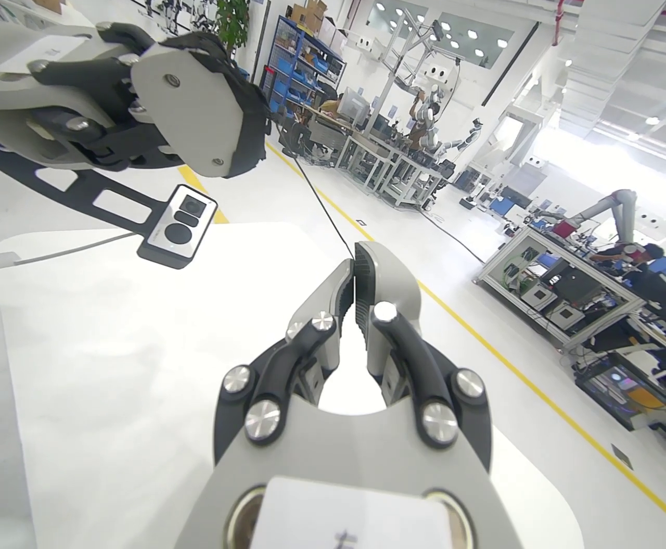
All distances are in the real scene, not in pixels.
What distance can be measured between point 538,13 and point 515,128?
2.00m

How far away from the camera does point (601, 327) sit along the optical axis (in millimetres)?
2419

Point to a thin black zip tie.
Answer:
[323,207]

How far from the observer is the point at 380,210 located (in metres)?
3.66

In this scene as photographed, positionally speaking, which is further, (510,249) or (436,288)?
(510,249)

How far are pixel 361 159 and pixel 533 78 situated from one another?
165.97 inches

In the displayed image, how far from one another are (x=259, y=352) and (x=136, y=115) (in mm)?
404

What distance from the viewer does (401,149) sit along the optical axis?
4.05 meters

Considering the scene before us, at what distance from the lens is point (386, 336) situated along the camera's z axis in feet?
0.26

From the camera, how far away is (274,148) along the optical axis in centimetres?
359.7

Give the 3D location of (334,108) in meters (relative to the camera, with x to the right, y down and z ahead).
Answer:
(-0.319, -2.538, 3.947)

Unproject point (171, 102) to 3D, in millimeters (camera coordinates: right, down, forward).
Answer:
(-83, -70, 106)

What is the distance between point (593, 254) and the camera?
282.9cm

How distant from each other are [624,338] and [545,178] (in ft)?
14.83

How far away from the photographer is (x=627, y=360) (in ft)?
7.07

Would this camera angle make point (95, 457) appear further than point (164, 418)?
No

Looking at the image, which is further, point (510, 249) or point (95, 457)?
point (510, 249)

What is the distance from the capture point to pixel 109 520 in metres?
0.23
